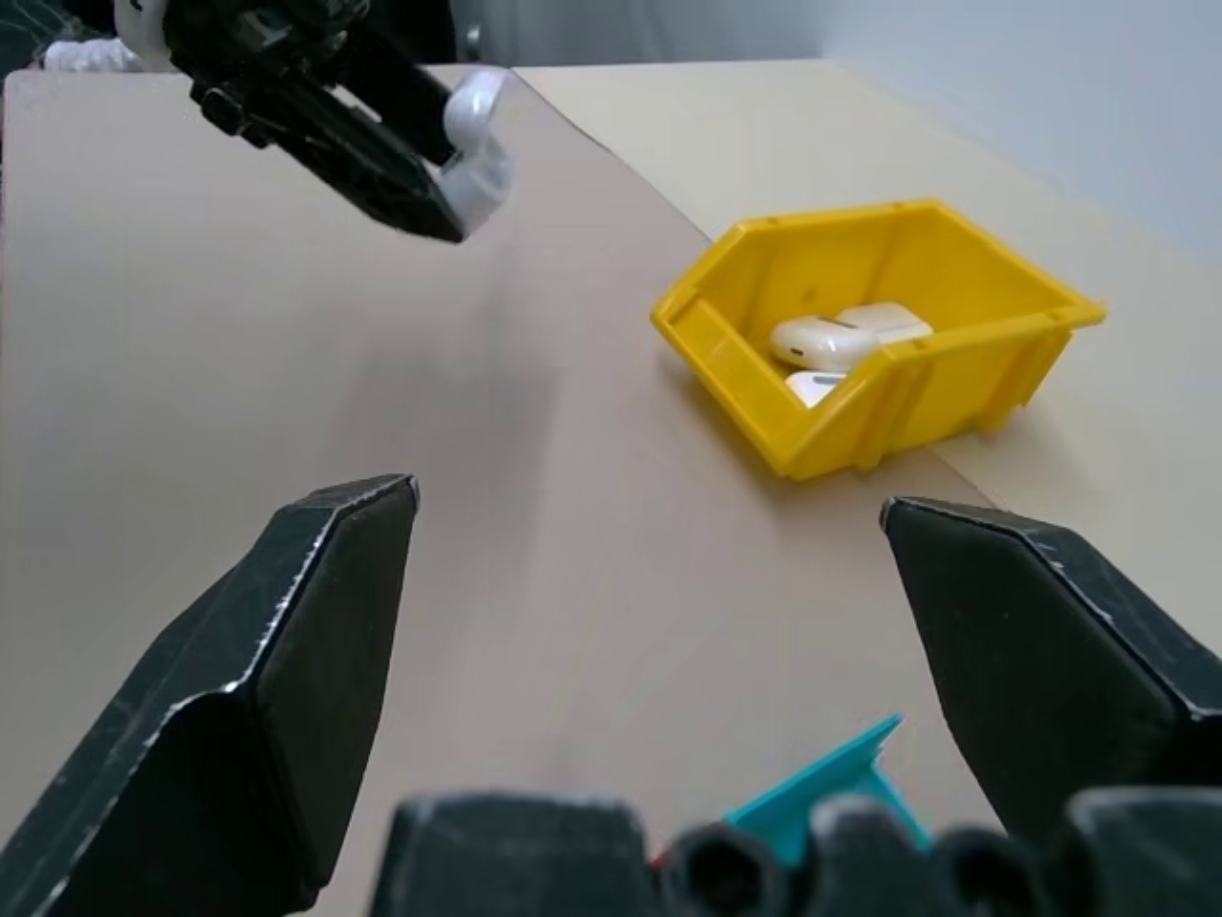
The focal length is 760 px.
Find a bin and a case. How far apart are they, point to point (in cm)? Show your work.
Bin: pixel (917, 392), depth ≈ 31.6 cm
Case: pixel (480, 161), depth ≈ 28.2 cm
Gap in the image plane ≈ 19.7 cm
Depth gap = 31.6 − 28.2 = 3.4 cm
Total distance = √(gap in the image plane² + depth gap²) = √(19.7² + 3.4²) = 20.0 cm
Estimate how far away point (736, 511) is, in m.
0.314
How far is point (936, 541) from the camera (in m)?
0.088
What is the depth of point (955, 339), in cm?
30.7
